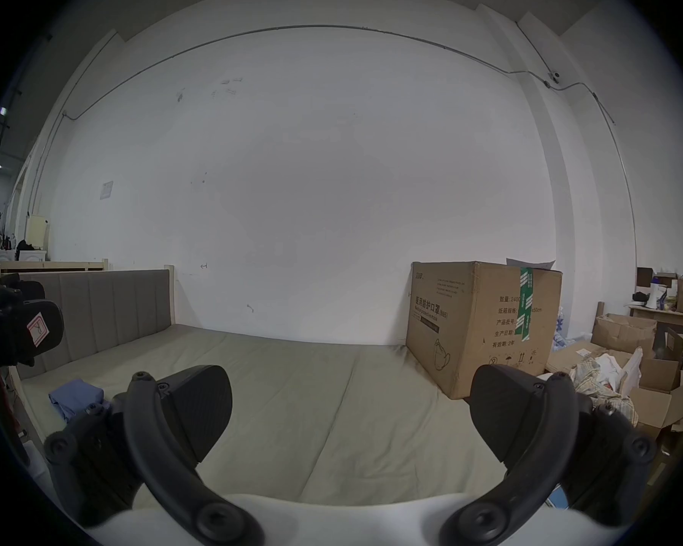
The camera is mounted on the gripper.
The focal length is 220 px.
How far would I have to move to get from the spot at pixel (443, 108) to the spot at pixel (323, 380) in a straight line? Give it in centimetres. 190.3
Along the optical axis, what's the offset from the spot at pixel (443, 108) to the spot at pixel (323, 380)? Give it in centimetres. -42.1
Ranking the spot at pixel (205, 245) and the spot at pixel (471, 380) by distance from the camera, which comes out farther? spot at pixel (205, 245)
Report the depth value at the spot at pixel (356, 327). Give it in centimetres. 121.9
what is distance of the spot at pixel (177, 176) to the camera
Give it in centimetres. 112.9
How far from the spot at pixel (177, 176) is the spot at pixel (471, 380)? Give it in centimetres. 198.9
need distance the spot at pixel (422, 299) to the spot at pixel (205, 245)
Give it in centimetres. 129.5
